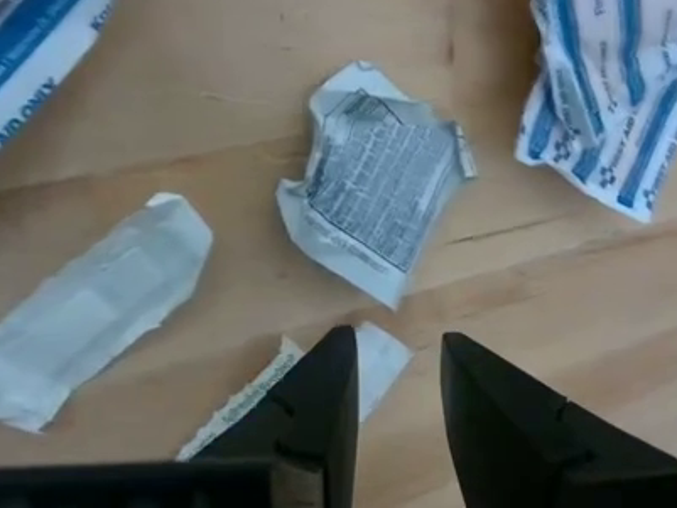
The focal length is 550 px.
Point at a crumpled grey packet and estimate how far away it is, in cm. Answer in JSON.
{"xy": [377, 178], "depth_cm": 12.3}
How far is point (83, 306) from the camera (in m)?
0.113
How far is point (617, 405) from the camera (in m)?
0.201
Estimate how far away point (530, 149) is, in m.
0.129
